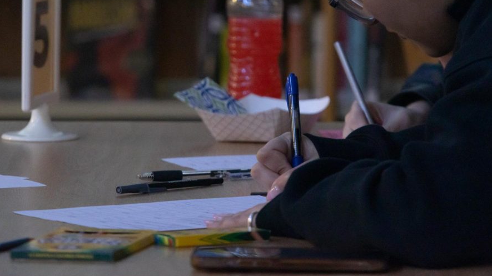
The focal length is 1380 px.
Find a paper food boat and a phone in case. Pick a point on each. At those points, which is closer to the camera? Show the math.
Paper food boat: at (246, 113), depth ≈ 164.8 cm
Phone in case: at (285, 260), depth ≈ 106.8 cm
Comparison: 106.8 < 164.8
Closer: phone in case
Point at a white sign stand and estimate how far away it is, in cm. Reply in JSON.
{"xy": [41, 49], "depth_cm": 167.9}
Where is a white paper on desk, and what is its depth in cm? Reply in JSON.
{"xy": [148, 214], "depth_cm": 122.9}
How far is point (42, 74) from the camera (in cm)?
168.0
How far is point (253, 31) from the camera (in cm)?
197.2
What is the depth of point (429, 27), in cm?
127.9
